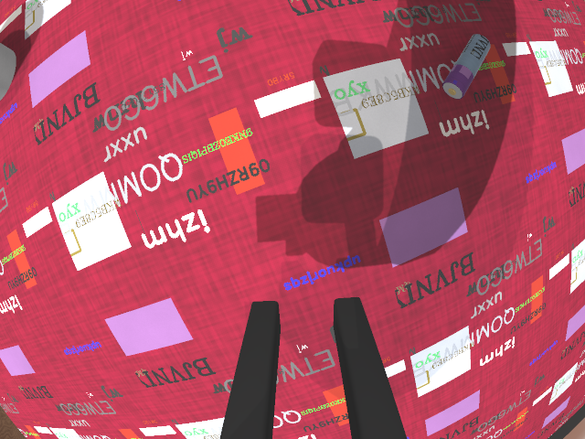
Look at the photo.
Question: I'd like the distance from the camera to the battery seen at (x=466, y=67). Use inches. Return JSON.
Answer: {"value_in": 5.1}

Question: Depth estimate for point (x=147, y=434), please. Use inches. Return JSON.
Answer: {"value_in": 6.7}

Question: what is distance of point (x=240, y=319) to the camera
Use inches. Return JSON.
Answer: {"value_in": 6.2}

